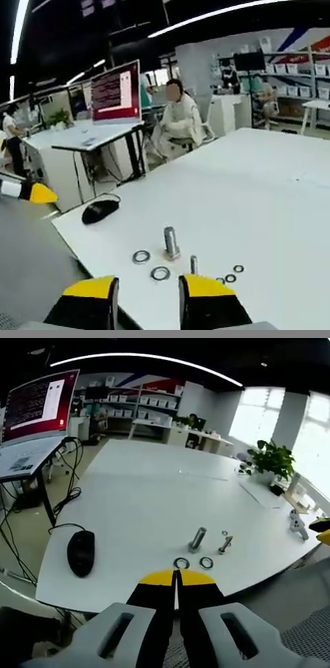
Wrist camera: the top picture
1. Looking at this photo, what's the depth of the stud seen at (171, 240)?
0.351 meters
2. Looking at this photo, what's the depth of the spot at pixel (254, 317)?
0.225 meters
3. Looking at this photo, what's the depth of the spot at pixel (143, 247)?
0.406 meters
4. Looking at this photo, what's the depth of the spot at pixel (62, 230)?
0.489 meters
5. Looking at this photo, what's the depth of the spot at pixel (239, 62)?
3.570 meters
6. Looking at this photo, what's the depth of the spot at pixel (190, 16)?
4.058 meters
